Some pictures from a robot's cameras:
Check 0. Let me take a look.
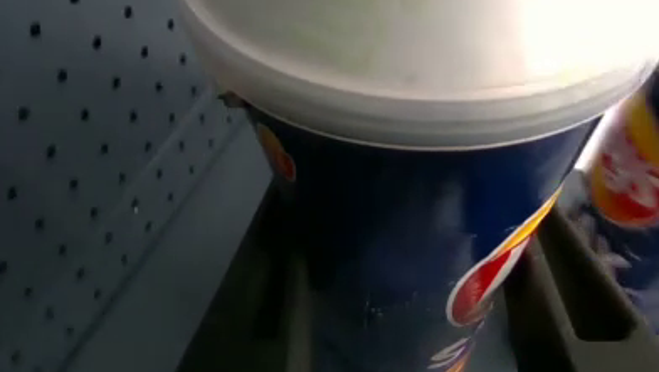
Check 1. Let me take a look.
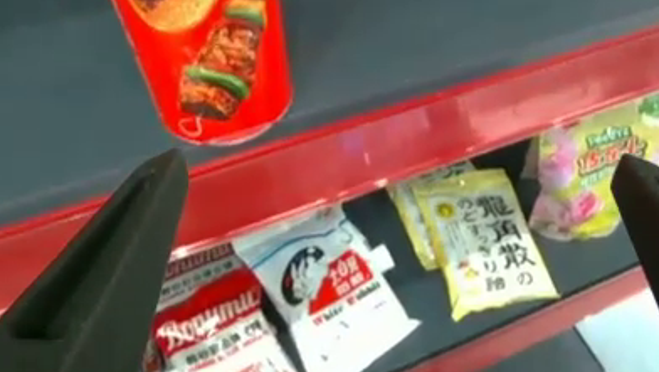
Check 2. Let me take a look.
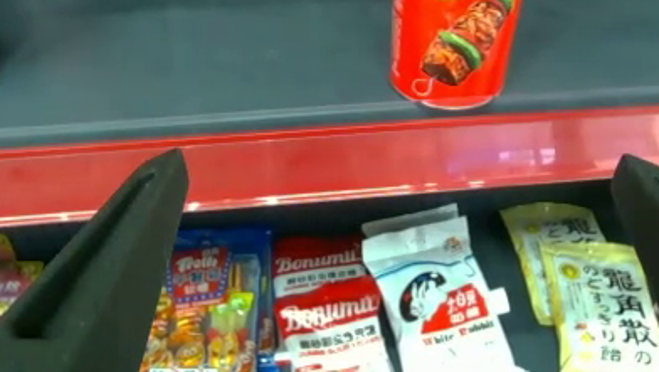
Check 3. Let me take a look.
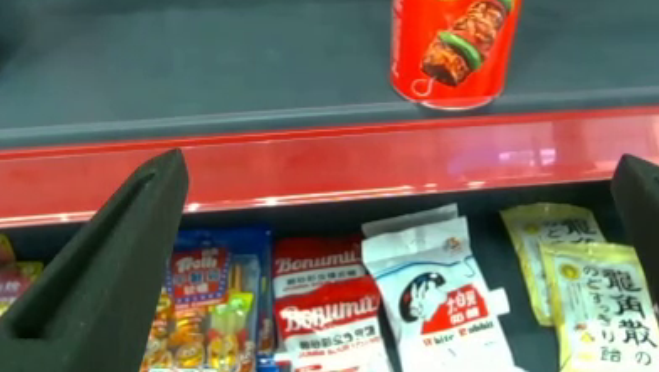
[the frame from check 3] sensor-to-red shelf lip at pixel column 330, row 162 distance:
287 mm
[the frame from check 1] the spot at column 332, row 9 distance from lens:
326 mm
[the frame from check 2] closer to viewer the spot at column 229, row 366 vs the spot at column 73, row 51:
the spot at column 73, row 51
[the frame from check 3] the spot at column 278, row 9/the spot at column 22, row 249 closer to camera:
the spot at column 278, row 9
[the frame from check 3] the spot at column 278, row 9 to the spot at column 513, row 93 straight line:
181 mm
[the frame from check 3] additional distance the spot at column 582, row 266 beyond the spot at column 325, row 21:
311 mm
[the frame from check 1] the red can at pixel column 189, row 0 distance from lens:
197 mm
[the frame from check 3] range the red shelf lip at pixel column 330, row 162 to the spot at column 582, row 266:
530 mm
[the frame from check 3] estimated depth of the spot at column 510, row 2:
256 mm
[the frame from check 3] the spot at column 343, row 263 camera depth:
685 mm
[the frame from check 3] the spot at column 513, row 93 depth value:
304 mm
